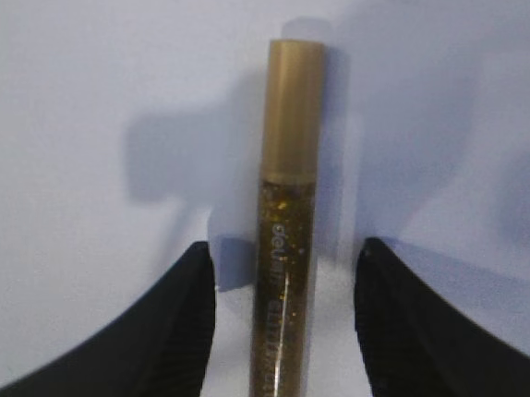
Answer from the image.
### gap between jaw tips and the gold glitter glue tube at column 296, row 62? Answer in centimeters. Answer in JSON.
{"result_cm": 5.1}

